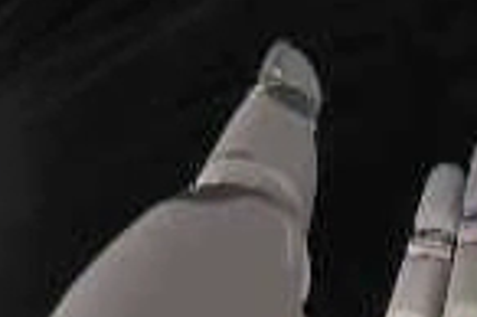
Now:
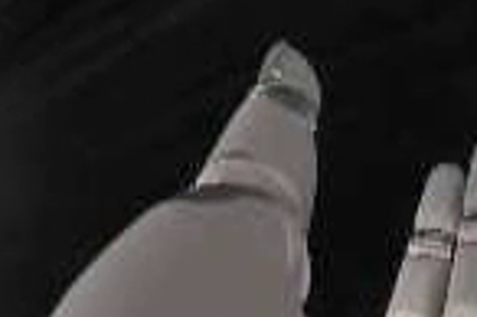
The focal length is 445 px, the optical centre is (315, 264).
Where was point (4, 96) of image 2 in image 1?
[13, 97]
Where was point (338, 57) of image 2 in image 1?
[340, 57]
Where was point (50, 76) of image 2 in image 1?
[57, 79]
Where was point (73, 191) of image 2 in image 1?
[79, 193]
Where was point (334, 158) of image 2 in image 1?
[342, 163]
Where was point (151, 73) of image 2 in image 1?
[158, 76]
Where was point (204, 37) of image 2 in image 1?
[211, 41]
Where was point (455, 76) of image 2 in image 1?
[464, 82]
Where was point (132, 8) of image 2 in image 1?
[139, 11]
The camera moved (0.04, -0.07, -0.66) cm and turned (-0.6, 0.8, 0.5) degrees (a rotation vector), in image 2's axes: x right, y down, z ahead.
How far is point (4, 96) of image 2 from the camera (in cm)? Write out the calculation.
In image 1: (13, 97)
Lens distortion: too large to triangulate
Depth by eye ~ 126.8 cm
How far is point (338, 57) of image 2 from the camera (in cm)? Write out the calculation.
In image 1: (340, 57)
Lens distortion: too large to triangulate
Depth by eye ~ 88.1 cm
